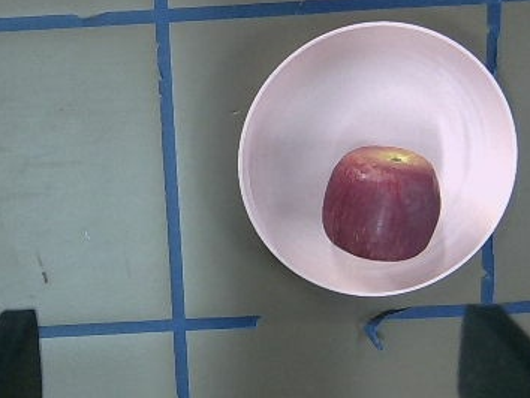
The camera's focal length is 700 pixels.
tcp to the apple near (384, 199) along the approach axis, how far 28.6 cm.
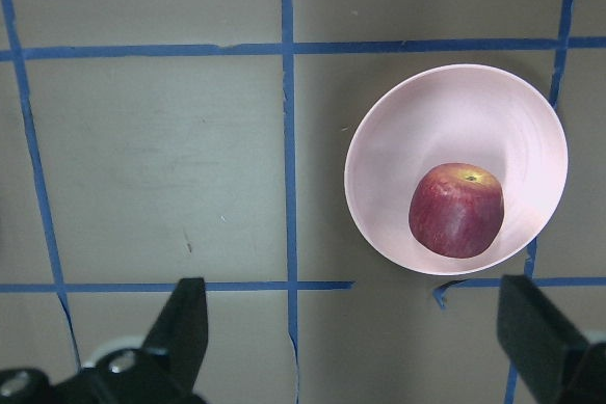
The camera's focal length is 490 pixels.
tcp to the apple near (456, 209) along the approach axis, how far 22.7 cm.
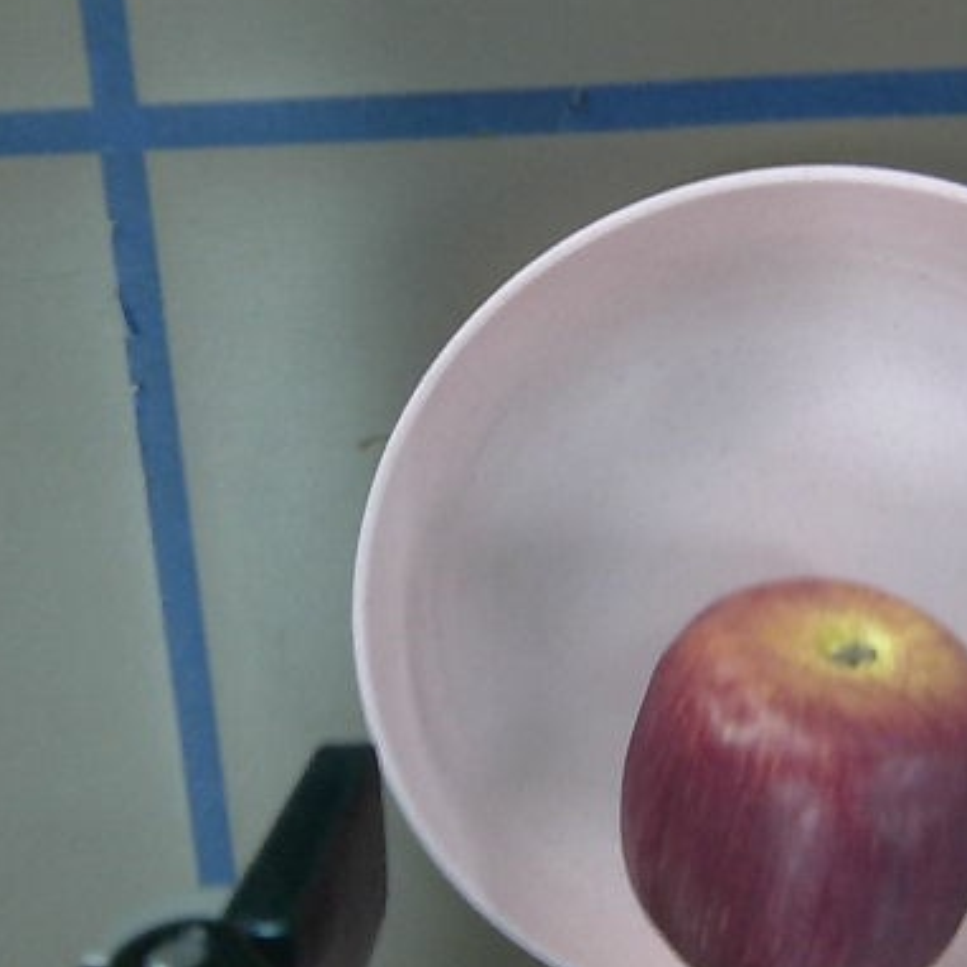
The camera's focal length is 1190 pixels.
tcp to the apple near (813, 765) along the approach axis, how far 4.7 cm.
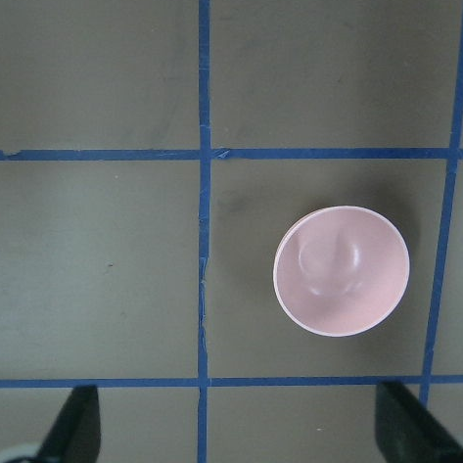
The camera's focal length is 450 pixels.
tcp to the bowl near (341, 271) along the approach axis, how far 29.0 cm.
